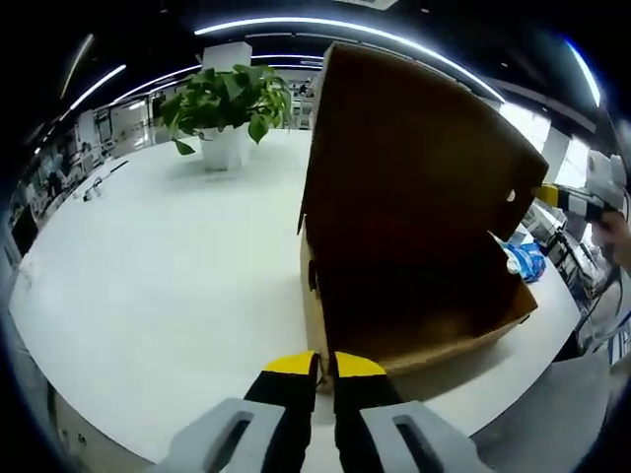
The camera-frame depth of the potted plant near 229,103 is 12.6 in.
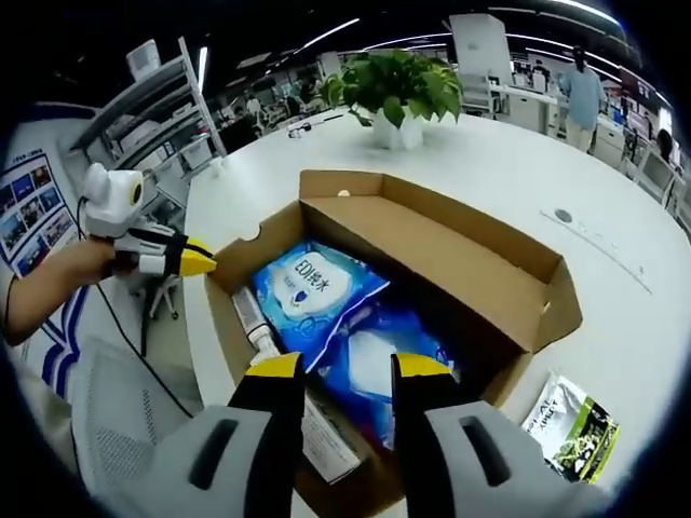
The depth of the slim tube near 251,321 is 9.3 in.
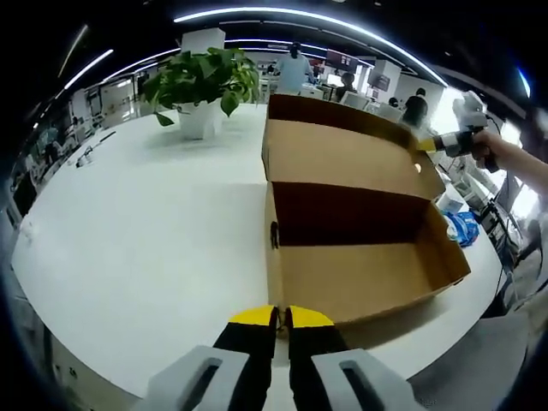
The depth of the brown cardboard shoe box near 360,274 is 8.7 in.
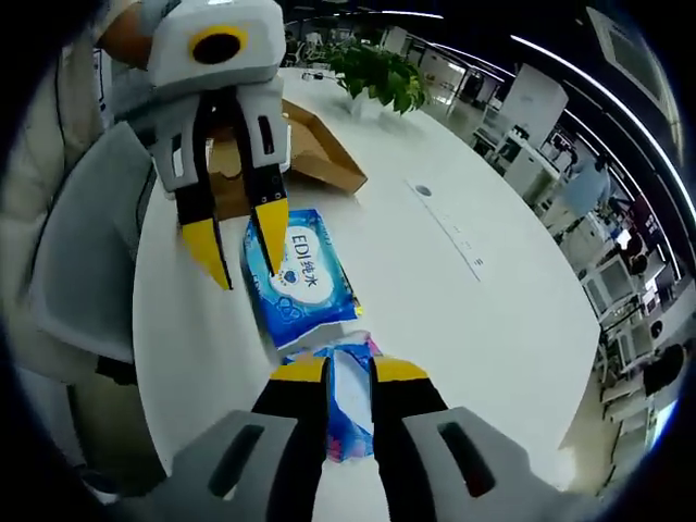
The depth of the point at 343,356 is 8.1 in.
